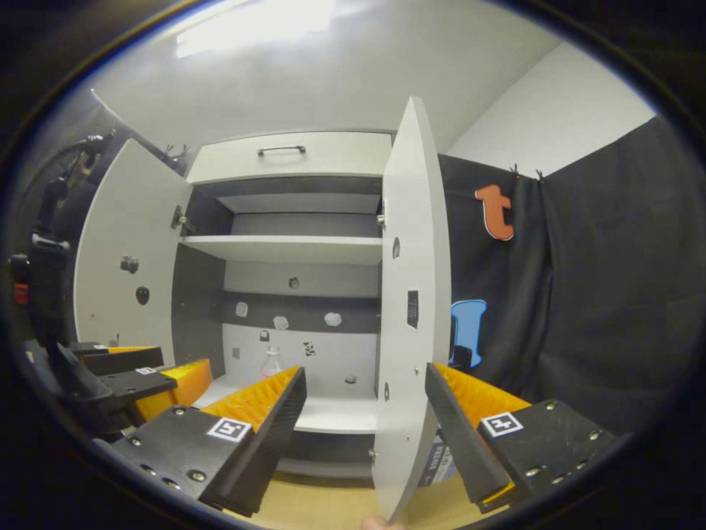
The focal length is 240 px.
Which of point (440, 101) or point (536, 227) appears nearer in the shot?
point (536, 227)

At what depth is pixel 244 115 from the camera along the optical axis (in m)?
1.425

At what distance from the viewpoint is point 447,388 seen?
0.104 meters

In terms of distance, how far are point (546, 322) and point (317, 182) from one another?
101.2 cm

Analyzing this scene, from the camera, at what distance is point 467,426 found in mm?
66

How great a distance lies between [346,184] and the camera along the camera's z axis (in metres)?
0.574

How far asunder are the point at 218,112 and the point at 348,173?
1803 millimetres

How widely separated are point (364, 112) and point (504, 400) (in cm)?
205.9

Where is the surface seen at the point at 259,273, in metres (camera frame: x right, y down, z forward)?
(-0.338, 0.033, 0.798)

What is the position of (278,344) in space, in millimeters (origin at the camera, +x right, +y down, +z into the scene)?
(-265, 314, 756)

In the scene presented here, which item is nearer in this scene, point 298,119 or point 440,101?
point 440,101

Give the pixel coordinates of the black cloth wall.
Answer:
(589,309)

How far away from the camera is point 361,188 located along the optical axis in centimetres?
59.2

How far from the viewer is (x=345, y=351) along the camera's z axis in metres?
0.761

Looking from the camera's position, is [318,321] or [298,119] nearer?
[318,321]

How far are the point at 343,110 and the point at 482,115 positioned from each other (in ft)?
3.810

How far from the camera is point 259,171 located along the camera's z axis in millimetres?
522

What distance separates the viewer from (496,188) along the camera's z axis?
0.841 metres
